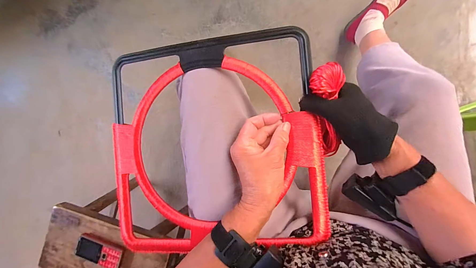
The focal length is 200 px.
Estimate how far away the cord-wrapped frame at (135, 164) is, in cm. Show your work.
Endpoints: (262, 29), (262, 243)
Actual size ≈ 33.9 cm
Size in pixels = 243 - 29 = 214 px
Distance from the camera = focal length · actual size / size in pixels = 200 · 33.9 / 214 = 31.7 cm
